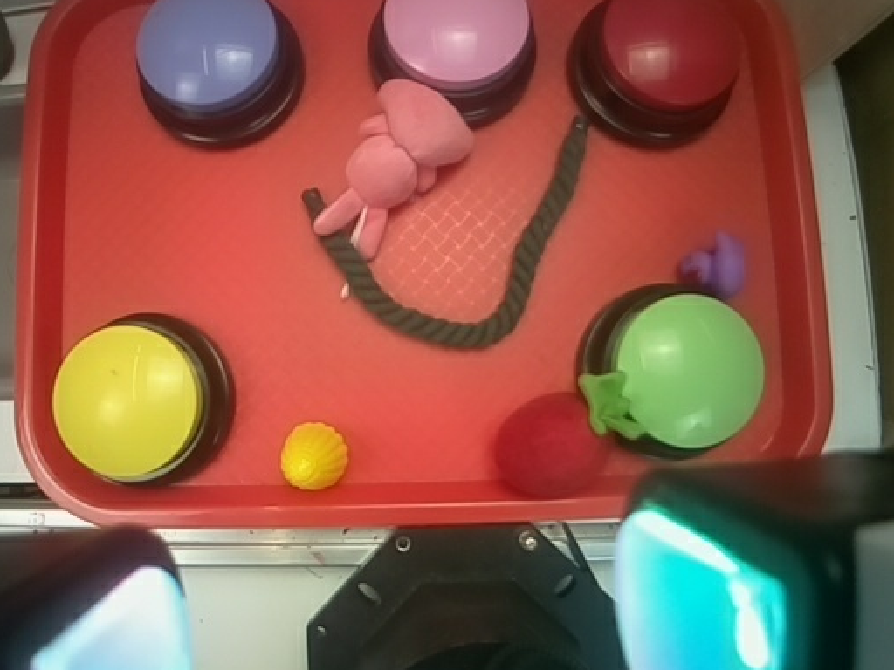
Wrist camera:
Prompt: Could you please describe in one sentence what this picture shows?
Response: A red tray holds several colourful round buttons with black bases, a dark twisted rope, a pink toy figure, a red round toy with a green top, and small yellow and purple objects, with parts of a gripper at the bottom edge.

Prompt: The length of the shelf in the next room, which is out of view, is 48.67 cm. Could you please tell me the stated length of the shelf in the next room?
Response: 48.67 cm

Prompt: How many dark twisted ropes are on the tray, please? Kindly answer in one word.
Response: One

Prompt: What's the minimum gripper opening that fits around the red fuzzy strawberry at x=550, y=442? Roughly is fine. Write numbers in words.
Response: Five centimetres

